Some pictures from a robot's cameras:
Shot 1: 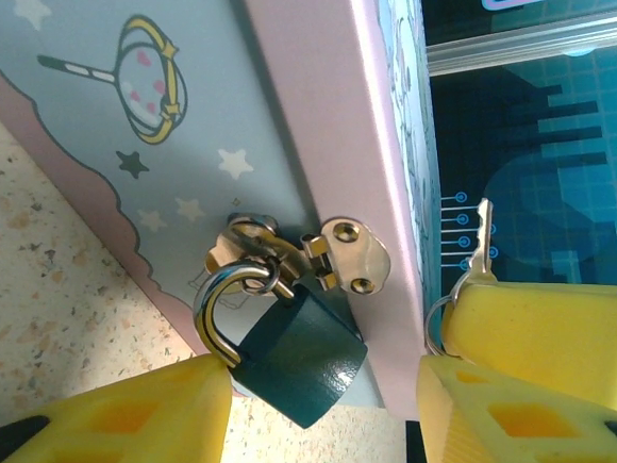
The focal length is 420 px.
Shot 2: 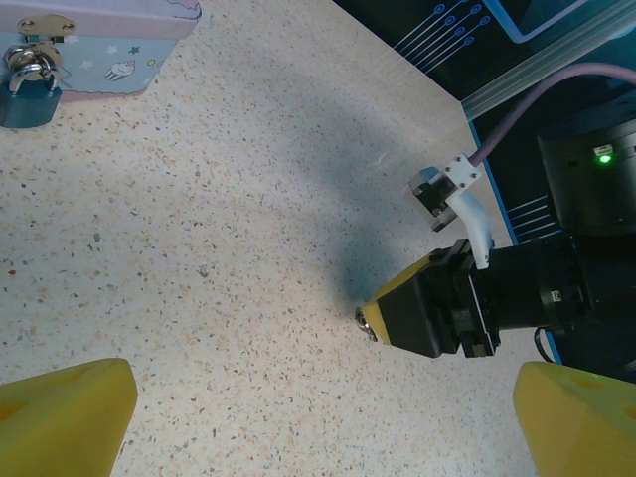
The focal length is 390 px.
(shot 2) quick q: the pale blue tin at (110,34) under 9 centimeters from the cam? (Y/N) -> N
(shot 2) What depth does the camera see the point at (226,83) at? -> Approximately 32.6 centimeters
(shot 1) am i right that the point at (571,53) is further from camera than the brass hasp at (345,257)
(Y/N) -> Y
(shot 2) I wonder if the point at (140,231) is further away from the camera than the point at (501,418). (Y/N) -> N
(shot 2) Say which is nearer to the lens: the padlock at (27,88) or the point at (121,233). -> The padlock at (27,88)
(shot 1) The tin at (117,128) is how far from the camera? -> Approximately 7.7 centimeters
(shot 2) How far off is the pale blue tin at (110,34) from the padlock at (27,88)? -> Approximately 4.7 centimeters
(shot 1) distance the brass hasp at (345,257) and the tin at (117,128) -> Approximately 5.0 centimeters
